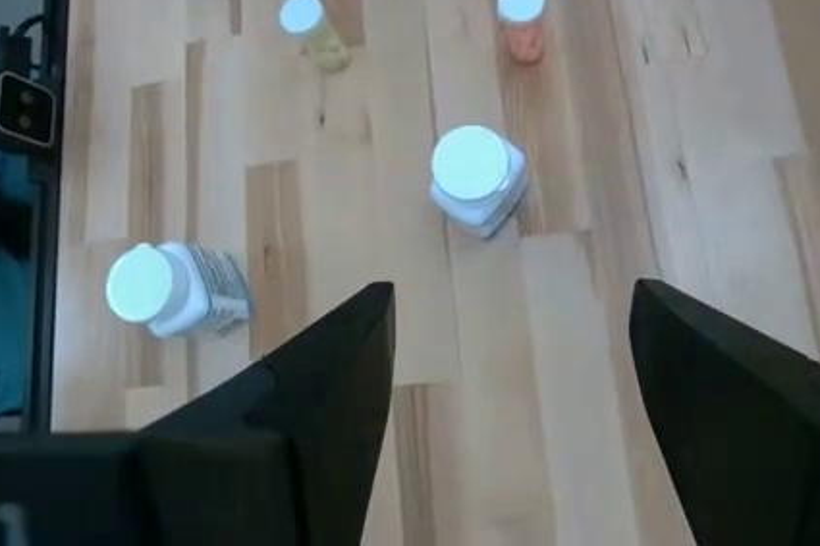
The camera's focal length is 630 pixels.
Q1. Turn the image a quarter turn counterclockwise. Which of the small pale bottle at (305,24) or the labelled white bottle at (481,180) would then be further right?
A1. the labelled white bottle

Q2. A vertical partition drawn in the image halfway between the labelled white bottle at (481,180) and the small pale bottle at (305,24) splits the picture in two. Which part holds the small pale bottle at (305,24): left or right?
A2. left

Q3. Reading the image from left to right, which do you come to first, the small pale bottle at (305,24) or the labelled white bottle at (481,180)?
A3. the small pale bottle

